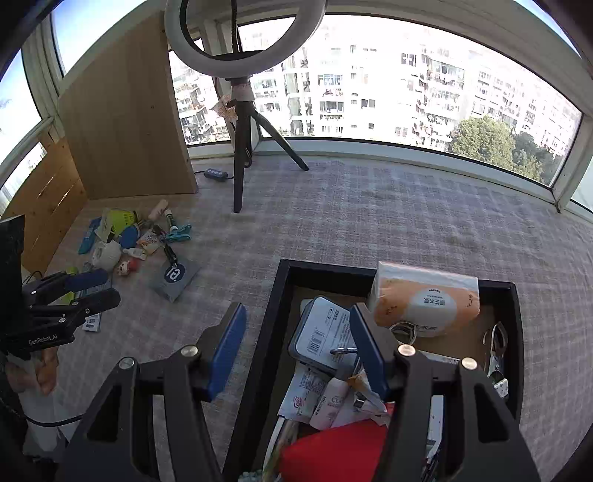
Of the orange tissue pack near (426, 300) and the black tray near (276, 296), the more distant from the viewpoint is the black tray.
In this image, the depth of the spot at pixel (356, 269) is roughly 245mm.
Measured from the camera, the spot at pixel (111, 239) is 371mm away.
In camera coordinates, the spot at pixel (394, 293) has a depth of 181mm.
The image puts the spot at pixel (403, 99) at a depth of 337mm.
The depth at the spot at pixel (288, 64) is 332mm.
